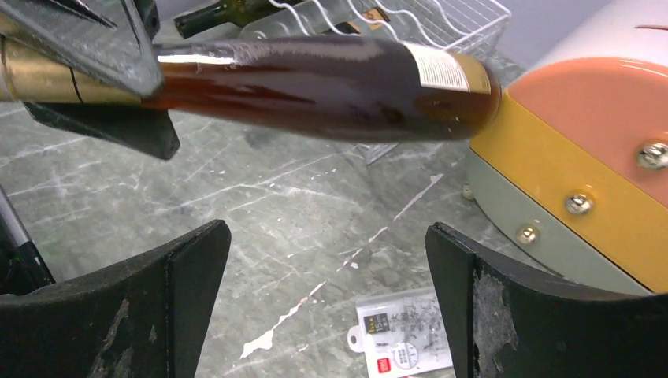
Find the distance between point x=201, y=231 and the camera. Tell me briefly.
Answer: 12.8 cm from the camera.
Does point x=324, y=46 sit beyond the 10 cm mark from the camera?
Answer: yes
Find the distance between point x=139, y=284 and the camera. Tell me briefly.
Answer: Its depth is about 8.4 cm.
